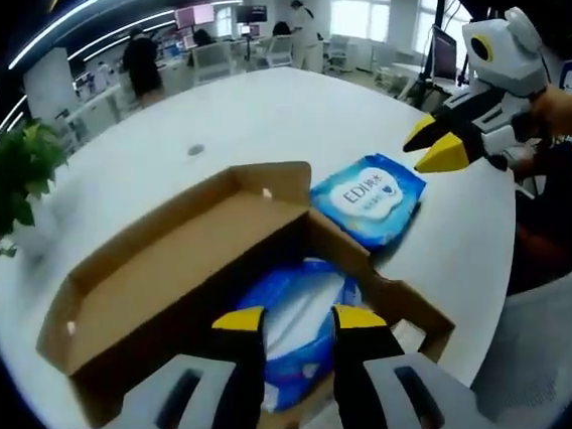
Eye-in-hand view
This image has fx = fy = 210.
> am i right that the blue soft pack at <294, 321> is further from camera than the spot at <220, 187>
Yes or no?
no
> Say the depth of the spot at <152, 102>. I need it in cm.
That's 192.1 cm.
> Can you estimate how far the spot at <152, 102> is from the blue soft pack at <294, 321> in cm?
Just about 279.2 cm.
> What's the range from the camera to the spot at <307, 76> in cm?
Estimated at 80.3 cm.
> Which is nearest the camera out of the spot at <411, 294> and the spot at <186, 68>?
The spot at <411, 294> is closer to the camera.
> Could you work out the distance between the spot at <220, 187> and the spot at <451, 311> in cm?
Roughly 34.3 cm in a straight line.
